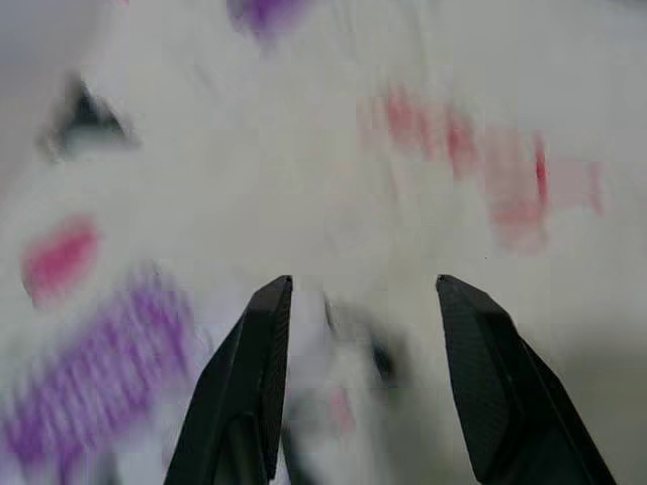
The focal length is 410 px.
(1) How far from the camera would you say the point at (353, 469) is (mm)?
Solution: 142
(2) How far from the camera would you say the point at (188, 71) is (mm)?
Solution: 380
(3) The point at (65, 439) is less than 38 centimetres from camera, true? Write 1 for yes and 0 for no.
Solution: 1
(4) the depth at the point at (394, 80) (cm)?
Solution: 26.7
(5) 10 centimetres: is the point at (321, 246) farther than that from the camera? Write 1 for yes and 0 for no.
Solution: 1
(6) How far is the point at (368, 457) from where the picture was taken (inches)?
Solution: 5.6
